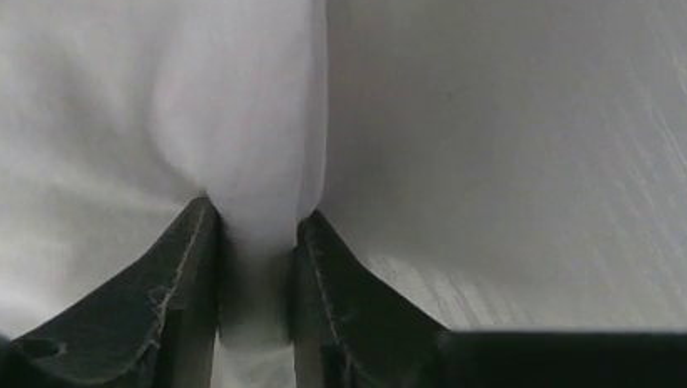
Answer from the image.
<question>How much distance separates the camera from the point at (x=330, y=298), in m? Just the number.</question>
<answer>0.095</answer>
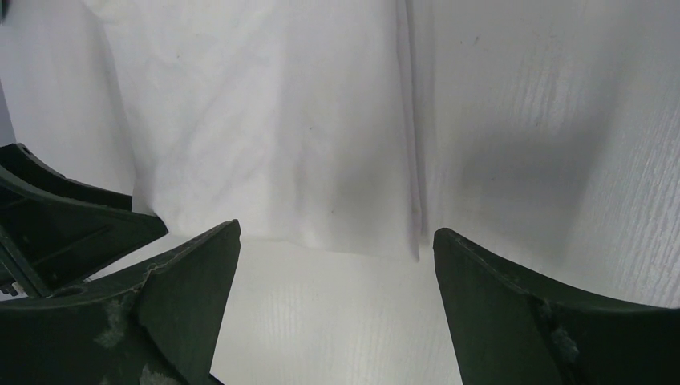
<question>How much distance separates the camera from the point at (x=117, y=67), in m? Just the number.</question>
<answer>0.311</answer>
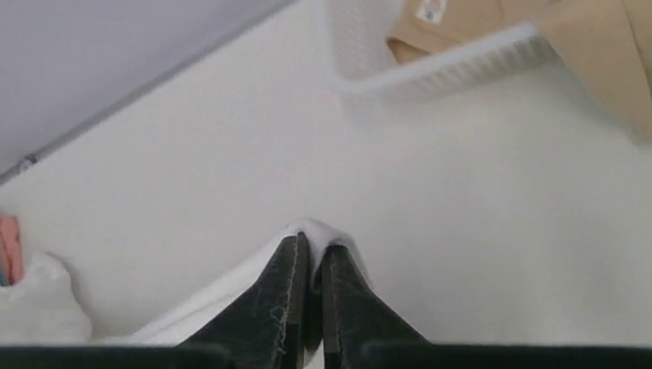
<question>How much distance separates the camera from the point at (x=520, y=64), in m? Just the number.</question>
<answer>0.461</answer>
